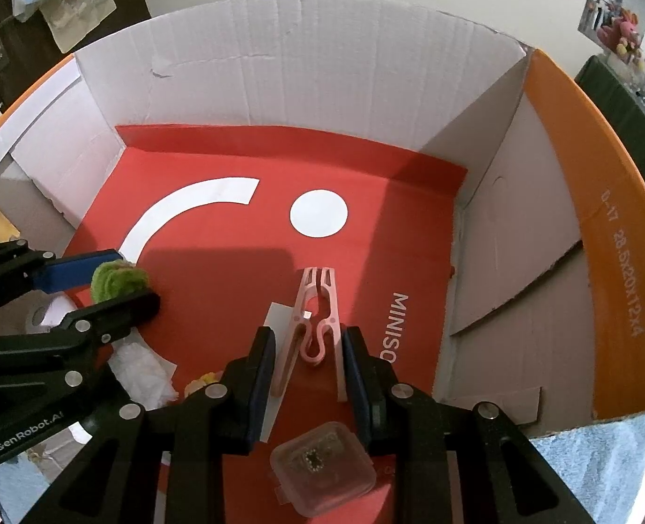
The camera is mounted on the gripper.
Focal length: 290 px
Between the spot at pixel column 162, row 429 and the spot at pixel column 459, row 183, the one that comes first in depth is the spot at pixel column 162, row 429.
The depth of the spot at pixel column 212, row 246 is 15.5 cm.
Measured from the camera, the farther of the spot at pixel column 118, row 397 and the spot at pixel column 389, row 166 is the spot at pixel column 389, row 166.
